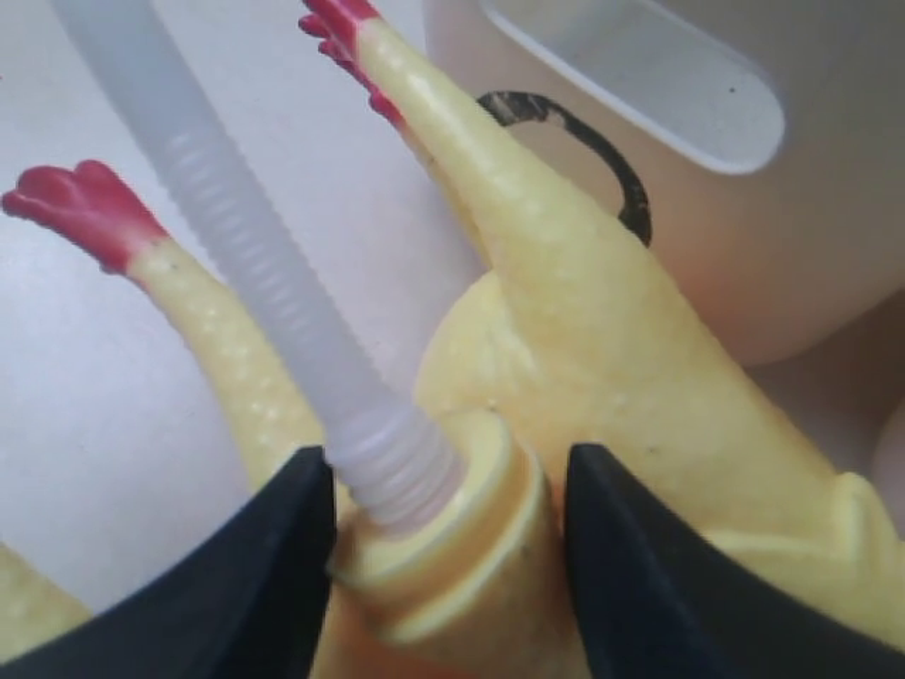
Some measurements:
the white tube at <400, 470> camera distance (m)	0.099
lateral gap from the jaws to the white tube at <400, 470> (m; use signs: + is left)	+0.007
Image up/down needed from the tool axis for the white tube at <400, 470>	up
